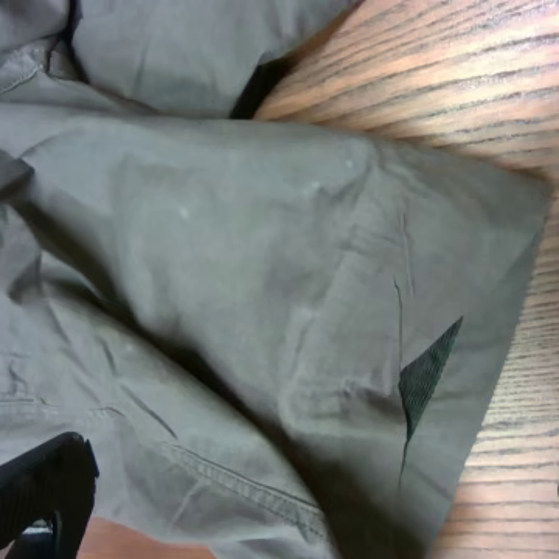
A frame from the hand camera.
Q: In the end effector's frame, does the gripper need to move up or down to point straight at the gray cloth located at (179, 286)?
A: down
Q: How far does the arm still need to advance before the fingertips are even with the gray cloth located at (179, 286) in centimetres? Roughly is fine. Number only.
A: 16
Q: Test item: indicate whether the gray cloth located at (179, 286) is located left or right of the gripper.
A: left
